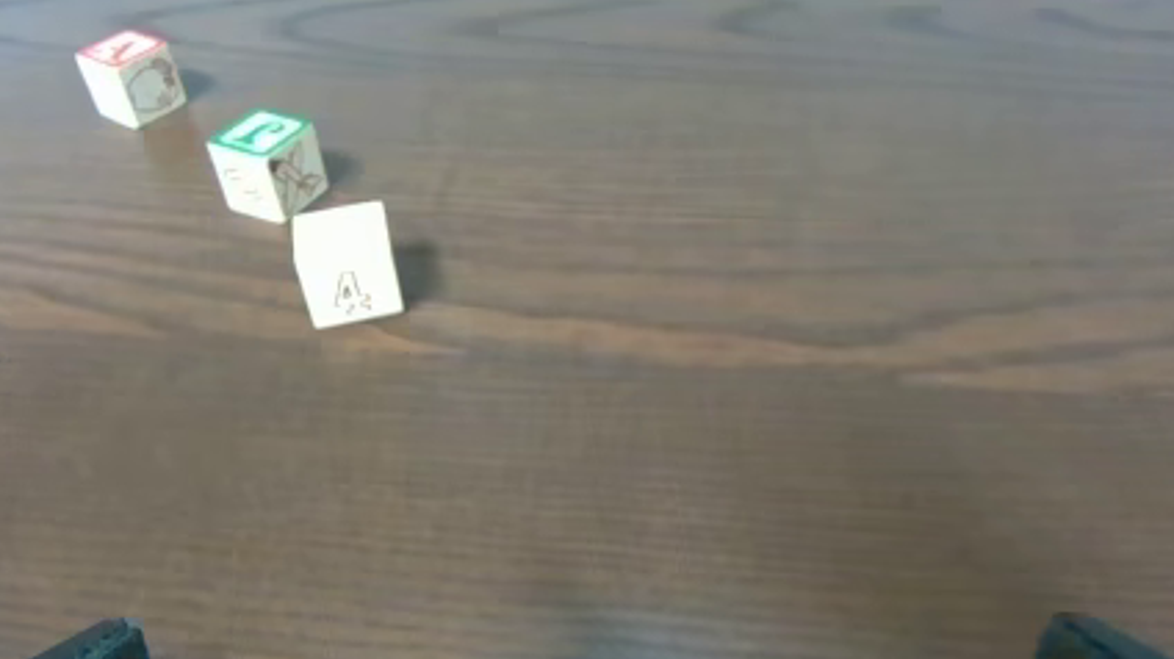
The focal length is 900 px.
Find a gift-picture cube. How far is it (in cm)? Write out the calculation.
Pixel: (264, 150)
Endpoints: (223, 183), (317, 149)
Span in the image = sqrt((317 - 223)^2 + (183 - 149)^2) = 100 px
True span ≈ 3.8 cm
Depth = focal length * true span / span in the image = 900 * 3.8 / 100 = 34.2 cm
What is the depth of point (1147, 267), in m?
0.317
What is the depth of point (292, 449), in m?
0.268
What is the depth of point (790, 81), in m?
0.422
